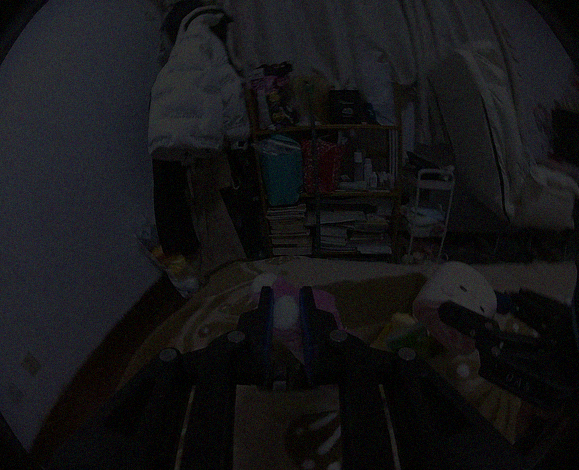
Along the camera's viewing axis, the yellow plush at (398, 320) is 280 millimeters out.
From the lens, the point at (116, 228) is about 842 millimeters away.
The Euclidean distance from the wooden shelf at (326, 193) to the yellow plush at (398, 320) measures 828 millimeters.
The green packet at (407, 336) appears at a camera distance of 221 millimeters.
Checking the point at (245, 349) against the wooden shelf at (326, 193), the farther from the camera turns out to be the wooden shelf at (326, 193).
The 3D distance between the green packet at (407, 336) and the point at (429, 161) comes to 869 millimeters.
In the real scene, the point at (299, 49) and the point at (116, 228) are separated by 1311 millimeters, point to point.
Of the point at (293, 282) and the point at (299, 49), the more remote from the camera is the point at (299, 49).
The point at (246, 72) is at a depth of 964 millimeters.
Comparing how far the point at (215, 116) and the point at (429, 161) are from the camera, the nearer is the point at (215, 116).
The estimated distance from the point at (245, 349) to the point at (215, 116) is 808 millimeters.
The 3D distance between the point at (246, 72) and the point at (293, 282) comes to 1129 millimeters.
